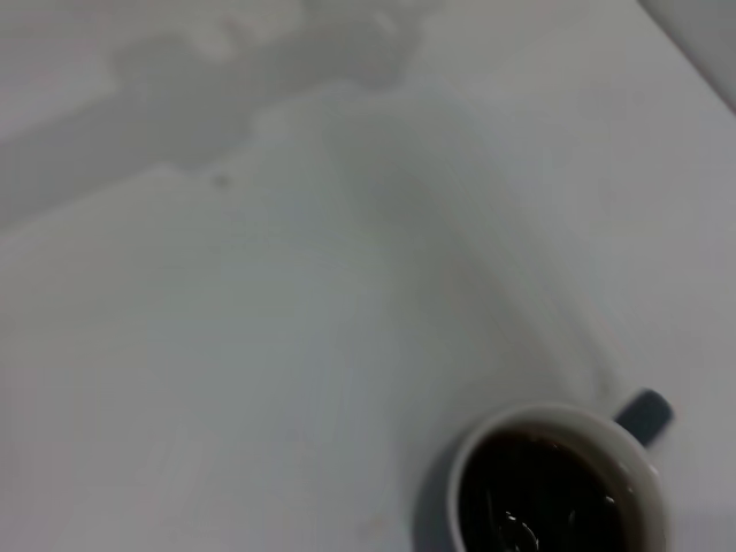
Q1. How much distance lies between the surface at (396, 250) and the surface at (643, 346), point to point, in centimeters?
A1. 14.1 cm

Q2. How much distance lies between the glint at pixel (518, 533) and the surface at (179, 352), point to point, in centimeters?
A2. 18.3 cm

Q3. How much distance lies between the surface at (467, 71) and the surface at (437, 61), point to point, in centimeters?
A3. 2.1 cm

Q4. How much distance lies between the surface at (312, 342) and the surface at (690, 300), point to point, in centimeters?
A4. 20.8 cm

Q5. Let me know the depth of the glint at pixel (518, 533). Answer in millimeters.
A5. 309 mm

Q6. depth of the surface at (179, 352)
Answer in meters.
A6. 0.353 m

